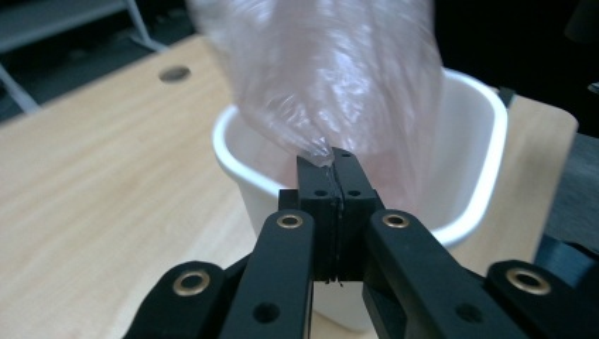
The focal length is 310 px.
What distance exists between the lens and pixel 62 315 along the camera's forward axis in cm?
24.3

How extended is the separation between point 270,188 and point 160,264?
21.0cm

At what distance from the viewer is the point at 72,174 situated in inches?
13.61

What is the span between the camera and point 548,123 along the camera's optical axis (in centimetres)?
37.3

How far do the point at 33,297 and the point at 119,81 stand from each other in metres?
0.340

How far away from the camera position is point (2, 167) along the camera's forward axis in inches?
14.07

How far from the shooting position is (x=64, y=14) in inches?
62.38

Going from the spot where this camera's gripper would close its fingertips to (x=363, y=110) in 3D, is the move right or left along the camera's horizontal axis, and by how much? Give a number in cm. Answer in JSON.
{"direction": "right", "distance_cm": 2.1}

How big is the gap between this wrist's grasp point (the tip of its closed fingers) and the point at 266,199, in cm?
2.8

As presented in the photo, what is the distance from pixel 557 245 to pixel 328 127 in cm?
33.3

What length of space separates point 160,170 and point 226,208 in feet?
0.327

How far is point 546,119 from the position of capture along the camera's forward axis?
0.378 m

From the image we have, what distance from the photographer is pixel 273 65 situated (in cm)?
15.0

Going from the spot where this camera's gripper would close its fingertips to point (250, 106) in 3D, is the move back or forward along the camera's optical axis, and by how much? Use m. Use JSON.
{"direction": "forward", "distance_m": 0.035}

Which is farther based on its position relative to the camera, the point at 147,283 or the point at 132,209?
the point at 132,209

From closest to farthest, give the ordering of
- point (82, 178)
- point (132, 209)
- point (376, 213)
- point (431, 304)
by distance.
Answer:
point (431, 304) → point (376, 213) → point (132, 209) → point (82, 178)

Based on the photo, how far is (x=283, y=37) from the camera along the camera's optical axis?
0.154 metres

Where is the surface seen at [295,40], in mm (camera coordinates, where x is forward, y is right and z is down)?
(153, -2, -65)

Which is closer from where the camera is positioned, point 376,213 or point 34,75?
point 376,213

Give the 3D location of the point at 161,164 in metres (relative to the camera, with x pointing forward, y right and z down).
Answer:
(0.352, -0.159, -0.006)

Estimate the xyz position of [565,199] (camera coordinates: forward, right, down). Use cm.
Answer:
(102.8, 90.0, 10.1)

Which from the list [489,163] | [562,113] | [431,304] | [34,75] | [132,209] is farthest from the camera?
[34,75]

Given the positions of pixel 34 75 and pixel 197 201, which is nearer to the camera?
pixel 197 201

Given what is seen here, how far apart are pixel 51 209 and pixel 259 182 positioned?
31.5 cm

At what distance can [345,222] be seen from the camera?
8.4 cm

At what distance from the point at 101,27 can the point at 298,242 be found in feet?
7.750

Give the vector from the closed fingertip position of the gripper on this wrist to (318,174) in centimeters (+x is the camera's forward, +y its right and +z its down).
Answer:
(-1.1, -0.4, 0.0)
